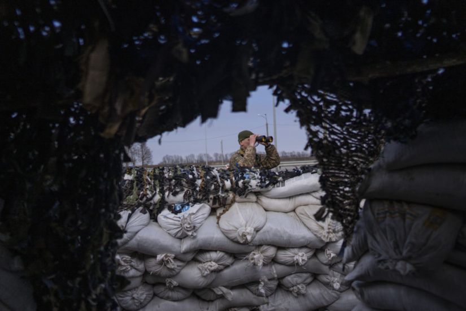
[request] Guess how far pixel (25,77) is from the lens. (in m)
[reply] Roughly 1.88 m
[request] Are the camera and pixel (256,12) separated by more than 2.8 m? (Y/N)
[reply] N
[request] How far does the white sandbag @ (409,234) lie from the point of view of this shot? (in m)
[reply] Roughly 2.22 m
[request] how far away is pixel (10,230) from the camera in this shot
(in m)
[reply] Roughly 2.04 m
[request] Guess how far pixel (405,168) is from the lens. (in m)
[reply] Roughly 2.35 m
